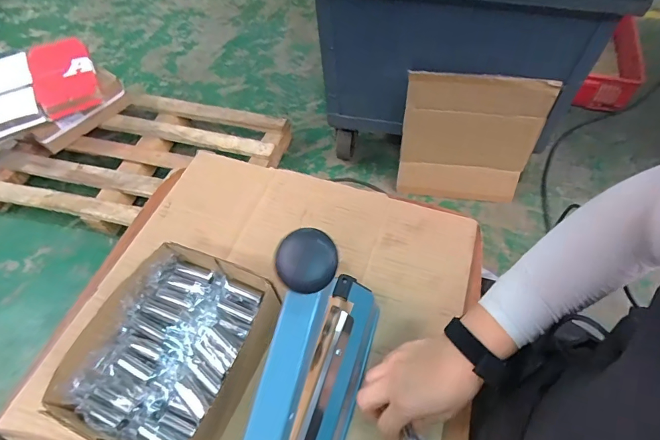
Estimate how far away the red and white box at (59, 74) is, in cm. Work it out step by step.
Edge pixels: (54, 41), (74, 114)
Real size ≈ 25.1 cm
Size in pixels = √((74 − 54)² + (114 − 41)²) = 76 px
Focal length ≈ 380 px
Distance from the camera = focal length × real size / size in pixels = 380 × 25.1 / 76 = 125.5 cm
